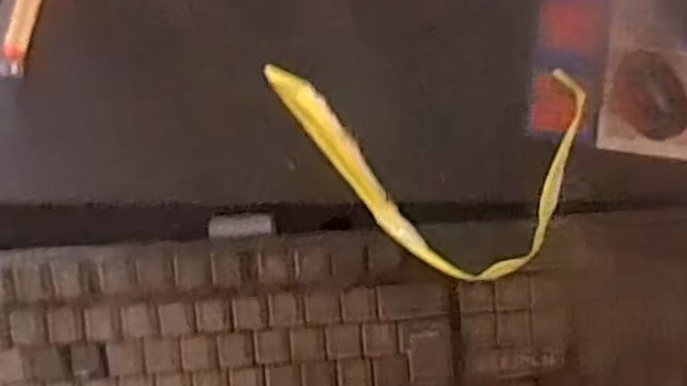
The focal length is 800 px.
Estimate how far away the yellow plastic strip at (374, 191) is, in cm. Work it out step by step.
Edge pixels: (267, 83), (585, 93)
Physical size ≈ 16.4 cm
Size in pixels = sqrt((585 - 267)^2 + (93 - 83)^2) = 318 px
Distance from the camera = focal length * physical size / size in pixels = 800 * 16.4 / 318 = 41.3 cm
